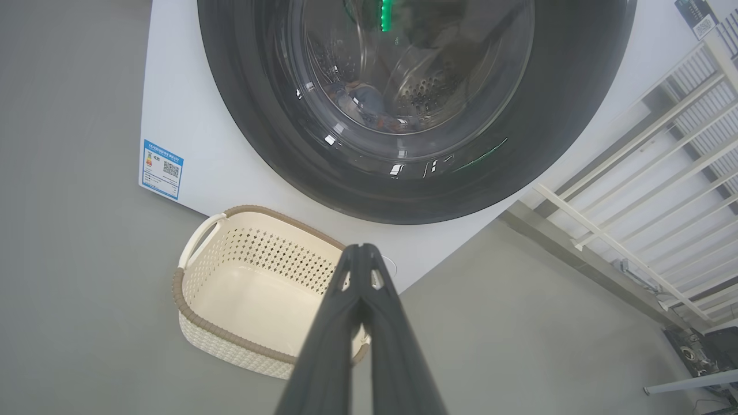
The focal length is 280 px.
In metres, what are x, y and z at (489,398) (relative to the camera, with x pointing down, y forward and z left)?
(0.435, 0.606, -0.266)

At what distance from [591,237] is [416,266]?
50.76 inches

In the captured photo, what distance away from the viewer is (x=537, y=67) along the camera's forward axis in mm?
315

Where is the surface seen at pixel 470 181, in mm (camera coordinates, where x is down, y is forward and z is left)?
(-28, 392, -143)

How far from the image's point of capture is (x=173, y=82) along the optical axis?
0.367 meters

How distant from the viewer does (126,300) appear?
0.382 m

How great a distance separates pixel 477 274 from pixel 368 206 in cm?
65.1

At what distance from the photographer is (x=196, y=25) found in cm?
32.0

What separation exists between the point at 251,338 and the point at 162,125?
1.165 feet

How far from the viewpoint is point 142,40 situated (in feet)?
2.476

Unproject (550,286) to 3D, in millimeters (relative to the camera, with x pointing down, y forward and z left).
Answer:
(348, 1135, -747)

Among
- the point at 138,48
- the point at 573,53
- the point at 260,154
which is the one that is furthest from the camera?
the point at 138,48

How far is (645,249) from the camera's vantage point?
134.1 centimetres

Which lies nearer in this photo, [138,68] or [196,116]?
[196,116]

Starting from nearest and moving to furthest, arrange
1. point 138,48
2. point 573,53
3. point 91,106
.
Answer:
point 573,53
point 91,106
point 138,48

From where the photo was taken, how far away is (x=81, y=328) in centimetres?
33.4

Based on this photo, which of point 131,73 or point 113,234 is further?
point 131,73

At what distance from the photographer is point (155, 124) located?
40.8 cm

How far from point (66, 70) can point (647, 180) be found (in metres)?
1.950

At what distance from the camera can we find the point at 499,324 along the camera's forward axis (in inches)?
31.58

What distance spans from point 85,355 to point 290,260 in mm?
296

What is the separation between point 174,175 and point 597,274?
1784 mm

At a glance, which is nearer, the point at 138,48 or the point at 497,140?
the point at 497,140
